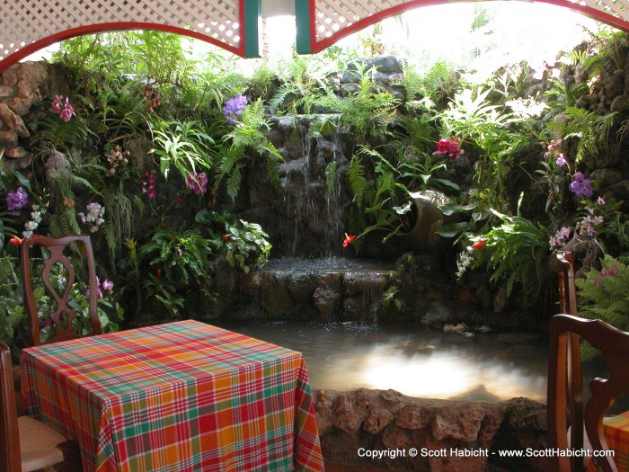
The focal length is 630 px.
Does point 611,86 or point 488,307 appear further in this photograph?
point 488,307

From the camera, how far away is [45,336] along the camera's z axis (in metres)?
4.24

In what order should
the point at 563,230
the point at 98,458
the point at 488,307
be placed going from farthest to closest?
the point at 488,307
the point at 563,230
the point at 98,458

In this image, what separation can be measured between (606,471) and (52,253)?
2738 mm

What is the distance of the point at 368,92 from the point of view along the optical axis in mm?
7074

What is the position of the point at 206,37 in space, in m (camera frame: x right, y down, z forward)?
(-0.73, -1.34, 4.27)

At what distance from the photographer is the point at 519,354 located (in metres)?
4.71

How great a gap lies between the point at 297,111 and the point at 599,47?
12.0 ft

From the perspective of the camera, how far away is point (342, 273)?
587 centimetres

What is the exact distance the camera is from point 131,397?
2.04 meters

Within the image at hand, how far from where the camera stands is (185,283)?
19.4ft

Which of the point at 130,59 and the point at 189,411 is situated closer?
the point at 189,411

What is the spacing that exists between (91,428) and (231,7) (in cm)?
303

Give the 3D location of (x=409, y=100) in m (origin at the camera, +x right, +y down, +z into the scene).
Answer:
(1.09, -1.57, 7.28)

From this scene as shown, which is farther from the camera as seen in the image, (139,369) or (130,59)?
(130,59)

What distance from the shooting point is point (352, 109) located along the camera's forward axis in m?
6.93

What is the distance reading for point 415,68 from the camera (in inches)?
285

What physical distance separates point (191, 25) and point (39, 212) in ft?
6.73

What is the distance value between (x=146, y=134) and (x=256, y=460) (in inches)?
177

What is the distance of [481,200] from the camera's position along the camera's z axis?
6043mm

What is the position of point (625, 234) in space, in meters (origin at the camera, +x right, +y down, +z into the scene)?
(2.19, -0.01, 4.43)

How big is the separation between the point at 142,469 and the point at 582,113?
13.6 feet

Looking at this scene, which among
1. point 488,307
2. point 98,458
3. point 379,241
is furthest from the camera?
point 379,241
